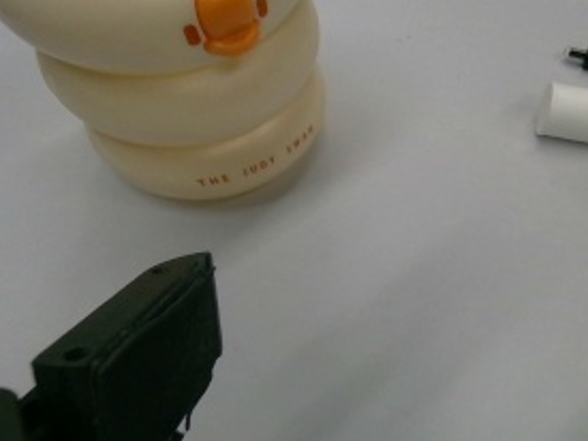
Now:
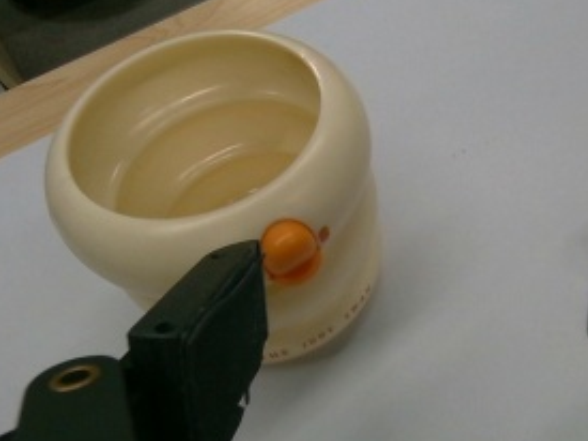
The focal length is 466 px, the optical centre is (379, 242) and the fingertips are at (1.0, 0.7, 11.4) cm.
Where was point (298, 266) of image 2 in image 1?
[233, 30]
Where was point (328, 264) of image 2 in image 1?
[266, 55]
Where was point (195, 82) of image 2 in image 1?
out of view
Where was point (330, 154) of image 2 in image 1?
out of view
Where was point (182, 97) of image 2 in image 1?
out of view
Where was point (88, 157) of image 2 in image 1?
out of view
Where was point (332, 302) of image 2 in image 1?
[272, 131]
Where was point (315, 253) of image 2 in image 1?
[252, 24]
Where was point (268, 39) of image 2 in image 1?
out of view
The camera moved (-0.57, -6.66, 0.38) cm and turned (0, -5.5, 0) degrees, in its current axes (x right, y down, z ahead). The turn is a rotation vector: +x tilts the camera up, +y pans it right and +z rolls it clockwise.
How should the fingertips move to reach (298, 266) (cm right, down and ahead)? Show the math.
In image 1: (233, 30)
Lens distortion: small
Without the rotation = (233, 30) rotated by (0, 5.5, 0) degrees = (281, 35)
Disparity in y = 35 - 266 = -231 px
Pixels from centre = 35 - 242 = -207 px
Depth = (focal length × move down - pixels from centre × move ahead) / disparity = (466 × (-6.66) - (-207) × 0.38) / (-231) = (-3103.56 - (-78.66)) / (-231) = -3024.9 / (-231) = 13.1 cm
Right of the camera = (x - centre x) × depth / focal length = (298 - 379) × 13.1 / 466 = -2.3 cm
Down from the camera = (y - centre y) × depth / focal length = (266 - 242) × 13.1 / 466 = 0.7 cm
Offset = (right, down, depth) - fingertips = (-2.3, 0.7, 13.1) - (1.0, 0.7, 11.4) = (-3.3, 0.0, 1.7) cm
Would closing now pinch that exact spot? no
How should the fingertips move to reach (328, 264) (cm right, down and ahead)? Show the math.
In image 1: (266, 55)
Lens distortion: small
Without the rotation = (266, 55) rotated by (0, 5.5, 0) degrees = (312, 58)
Disparity in y = 58 - 264 = -206 px
Pixels from centre = 58 - 242 = -184 px
Depth = (focal length × move down - pixels from centre × move ahead) / disparity = (466 × (-6.66) - (-184) × 0.38) / (-206) = (-3103.56 - (-69.92)) / (-206) = -3033.64 / (-206) = 14.7 cm
Right of the camera = (x - centre x) × depth / focal length = (328 - 379) × 14.7 / 466 = -1.6 cm
Down from the camera = (y - centre y) × depth / focal length = (264 - 242) × 14.7 / 466 = 0.7 cm
Offset = (right, down, depth) - fingertips = (-1.6, 0.7, 14.7) - (1.0, 0.7, 11.4) = (-2.6, 0.0, 3.3) cm
Would closing now pinch that exact spot? no
